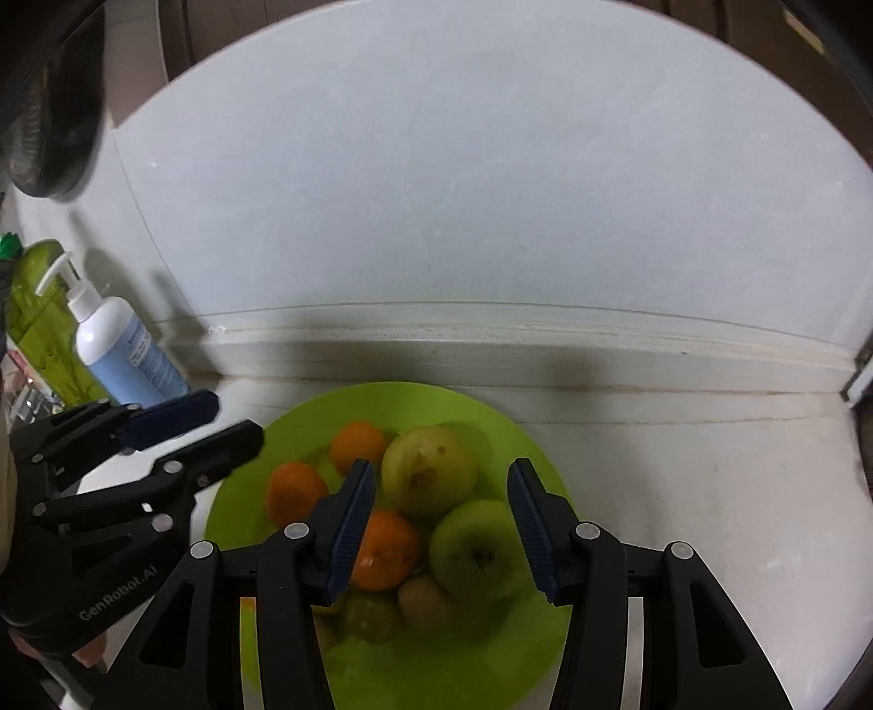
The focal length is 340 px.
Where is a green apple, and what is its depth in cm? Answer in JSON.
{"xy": [429, 472], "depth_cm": 14.7}
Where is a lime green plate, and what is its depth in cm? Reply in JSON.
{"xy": [489, 661], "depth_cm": 11.7}
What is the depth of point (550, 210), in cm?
15.2
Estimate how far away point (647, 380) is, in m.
0.22
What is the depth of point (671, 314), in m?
0.19
